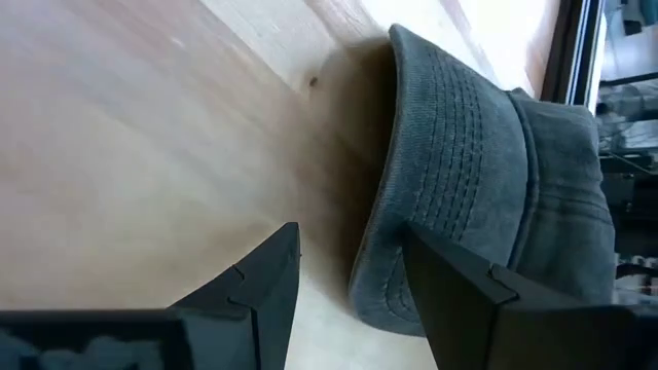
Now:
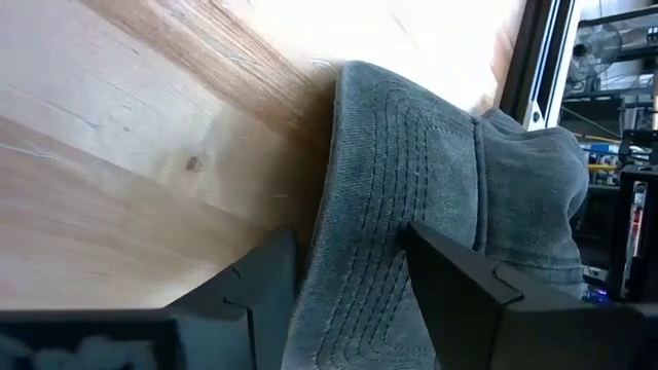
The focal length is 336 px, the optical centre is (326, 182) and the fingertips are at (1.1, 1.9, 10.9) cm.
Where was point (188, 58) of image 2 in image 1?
[316, 3]
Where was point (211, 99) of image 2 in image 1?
[327, 36]
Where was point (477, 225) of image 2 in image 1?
[528, 166]
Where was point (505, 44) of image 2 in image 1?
[537, 57]
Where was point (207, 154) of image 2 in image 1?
[323, 78]
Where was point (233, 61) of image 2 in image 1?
[342, 13]
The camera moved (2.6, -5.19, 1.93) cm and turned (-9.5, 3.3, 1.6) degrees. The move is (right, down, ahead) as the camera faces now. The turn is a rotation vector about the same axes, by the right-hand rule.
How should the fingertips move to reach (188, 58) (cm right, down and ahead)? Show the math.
Same point in image 1: (316, 3)
Lens distortion: small
With the camera's turn undone = (316, 3) rotated by (9.5, -3.3, -1.6) degrees = (288, -77)
Shift in y = -77 - 58 = -135 px
Pixels from centre = -77 - 182 = -259 px
Depth = (focal length * move down - pixels from centre * move ahead) / shift = (336 * (-5.19) - (-259) * 1.93) / (-135) = (-1743.84 - (-499.87)) / (-135) = -1243.97 / (-135) = 9.2 cm
Right of the camera = (x - centre x) * depth / focal length = (188 - 326) * 9.2 / 336 = -3.8 cm
Down from the camera = (y - centre y) * depth / focal length = (58 - 182) * 9.2 / 336 = -3.4 cm
Offset = (right, down, depth) - fingertips = (-3.8, -3.4, 9.2) - (1.1, 1.9, 10.9) = (-4.9, -5.3, -1.7) cm
Between the fingers? no
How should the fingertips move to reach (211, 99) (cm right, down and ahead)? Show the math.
Same point in image 1: (327, 36)
Lens distortion: small
With the camera's turn undone = (327, 36) rotated by (9.5, -3.3, -1.6) degrees = (301, -36)
Shift in y = -36 - 99 = -135 px
Pixels from centre = -36 - 182 = -218 px
Depth = (focal length * move down - pixels from centre * move ahead) / shift = (336 * (-5.19) - (-218) * 1.93) / (-135) = (-1743.84 - (-420.74)) / (-135) = -1323.1 / (-135) = 9.8 cm
Right of the camera = (x - centre x) * depth / focal length = (211 - 326) * 9.8 / 336 = -3.4 cm
Down from the camera = (y - centre y) * depth / focal length = (99 - 182) * 9.8 / 336 = -2.4 cm
Offset = (right, down, depth) - fingertips = (-3.4, -2.4, 9.8) - (1.1, 1.9, 10.9) = (-4.5, -4.3, -1.1) cm
Between the fingers? no
